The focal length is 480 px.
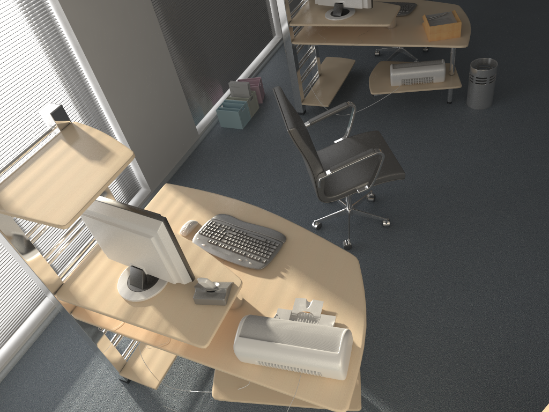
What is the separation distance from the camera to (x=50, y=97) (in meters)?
3.07

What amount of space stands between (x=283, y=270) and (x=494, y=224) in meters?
1.68

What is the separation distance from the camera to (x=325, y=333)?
179 cm

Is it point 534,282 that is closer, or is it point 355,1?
point 534,282

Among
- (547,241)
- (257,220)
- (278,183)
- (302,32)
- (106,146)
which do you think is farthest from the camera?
(302,32)

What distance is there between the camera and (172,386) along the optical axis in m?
2.73

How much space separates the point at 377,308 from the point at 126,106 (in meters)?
2.33

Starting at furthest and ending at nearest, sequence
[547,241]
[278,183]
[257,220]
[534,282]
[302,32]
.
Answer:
[302,32], [278,183], [547,241], [534,282], [257,220]

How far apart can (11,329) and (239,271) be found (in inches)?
70.4

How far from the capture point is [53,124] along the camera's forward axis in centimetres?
207

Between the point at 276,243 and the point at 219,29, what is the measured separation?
3.03 metres

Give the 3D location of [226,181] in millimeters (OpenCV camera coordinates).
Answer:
(-403, -210, 3997)

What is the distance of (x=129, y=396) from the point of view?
273 centimetres

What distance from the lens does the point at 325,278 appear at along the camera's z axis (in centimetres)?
216

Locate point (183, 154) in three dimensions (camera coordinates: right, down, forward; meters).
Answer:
(-0.83, -0.47, 4.32)

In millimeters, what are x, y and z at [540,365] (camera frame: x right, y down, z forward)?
(1360, 812, 2429)

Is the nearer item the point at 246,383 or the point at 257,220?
the point at 246,383

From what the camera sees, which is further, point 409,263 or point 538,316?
point 409,263

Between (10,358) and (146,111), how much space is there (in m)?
2.00

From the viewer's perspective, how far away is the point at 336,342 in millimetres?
1756

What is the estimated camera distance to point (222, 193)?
389cm

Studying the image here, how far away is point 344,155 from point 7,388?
101 inches

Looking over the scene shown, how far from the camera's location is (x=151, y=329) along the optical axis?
1.95 meters
